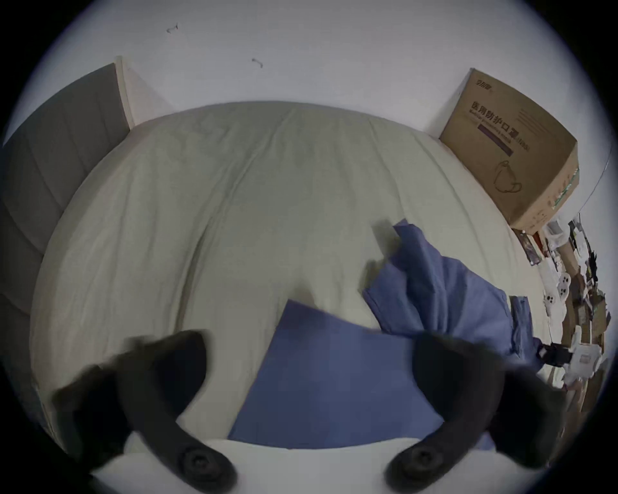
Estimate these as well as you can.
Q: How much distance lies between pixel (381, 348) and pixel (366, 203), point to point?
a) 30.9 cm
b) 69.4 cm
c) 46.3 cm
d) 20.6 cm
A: d
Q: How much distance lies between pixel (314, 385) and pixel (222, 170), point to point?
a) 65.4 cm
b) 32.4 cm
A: b
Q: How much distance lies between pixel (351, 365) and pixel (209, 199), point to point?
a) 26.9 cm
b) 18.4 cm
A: a
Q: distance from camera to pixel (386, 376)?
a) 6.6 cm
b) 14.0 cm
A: b
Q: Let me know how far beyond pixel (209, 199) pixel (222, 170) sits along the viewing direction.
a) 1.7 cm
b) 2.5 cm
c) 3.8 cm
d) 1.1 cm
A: c
